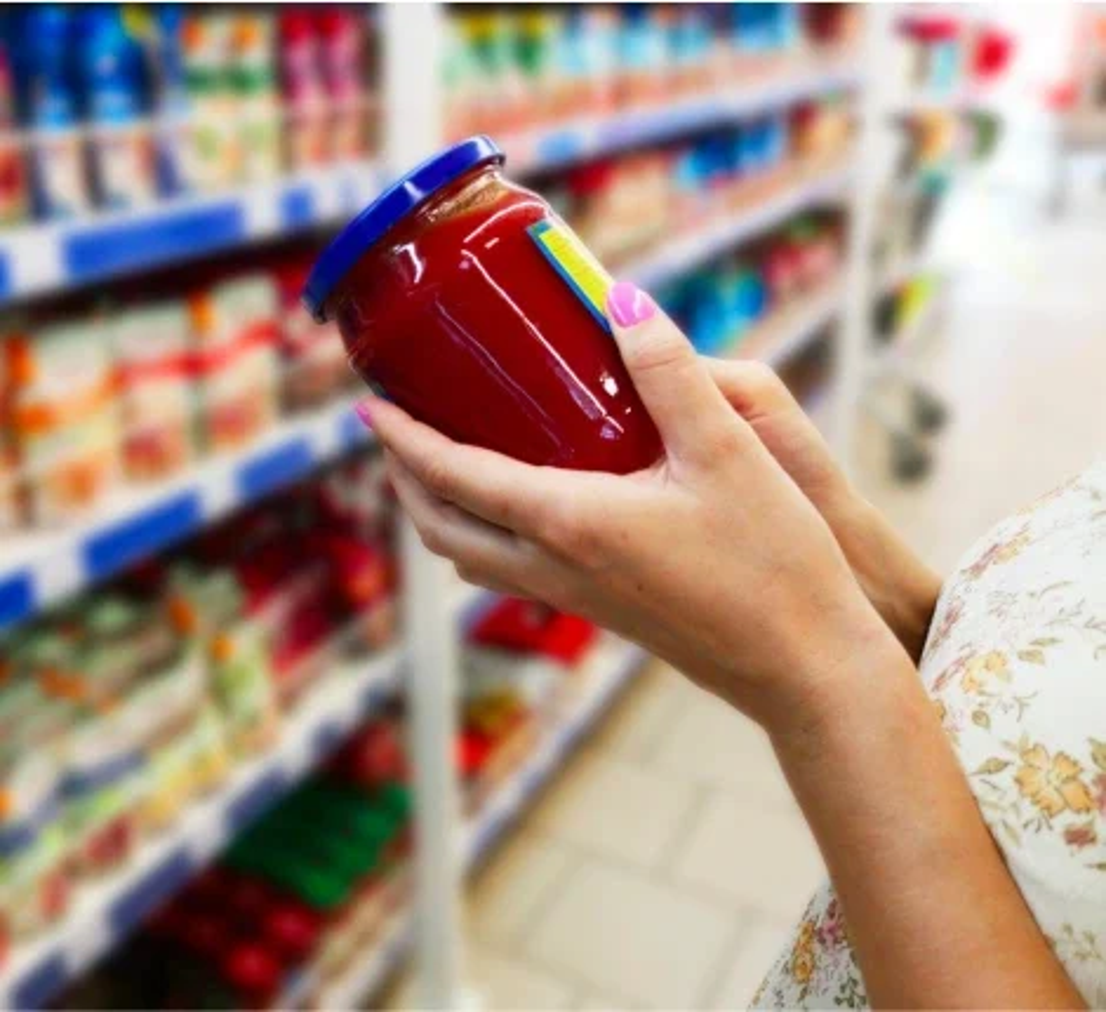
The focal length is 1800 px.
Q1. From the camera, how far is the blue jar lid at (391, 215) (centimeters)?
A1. 57.5 cm

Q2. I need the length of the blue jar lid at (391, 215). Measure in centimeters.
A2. 7.8 cm

